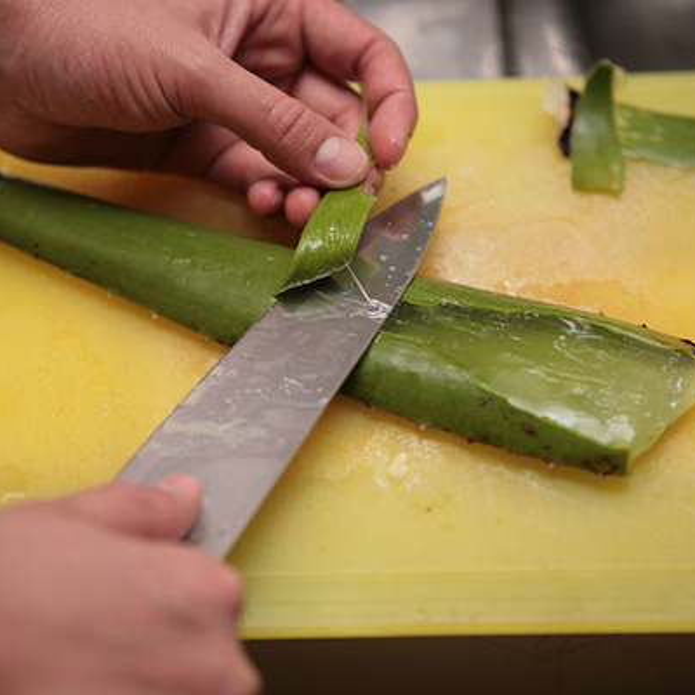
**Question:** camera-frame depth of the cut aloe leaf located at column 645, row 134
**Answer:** around 50.6 cm

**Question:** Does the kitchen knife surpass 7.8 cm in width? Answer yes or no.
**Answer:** no

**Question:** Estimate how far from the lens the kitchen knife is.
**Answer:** around 40.9 cm

